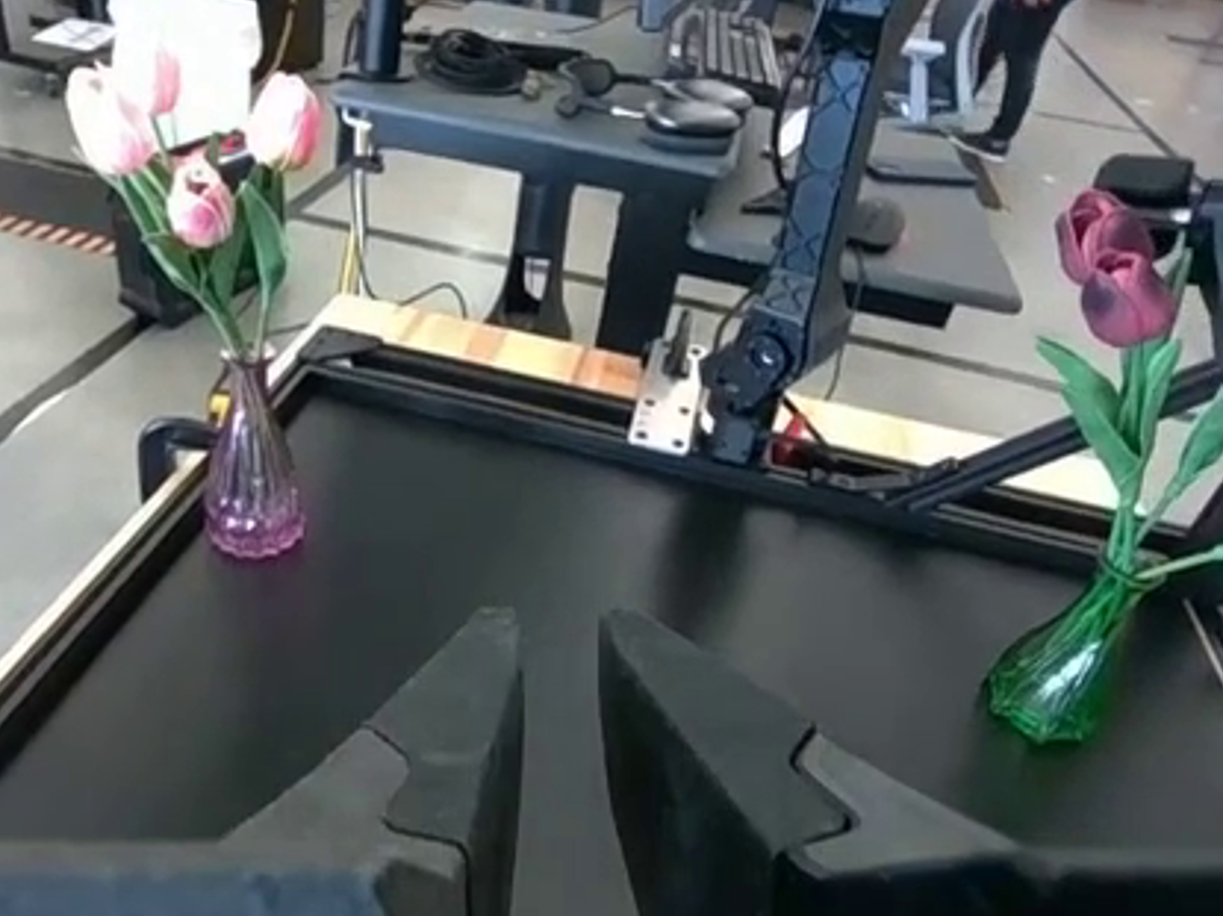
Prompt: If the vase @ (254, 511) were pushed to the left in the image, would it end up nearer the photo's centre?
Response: No

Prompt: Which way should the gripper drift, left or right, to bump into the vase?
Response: Left

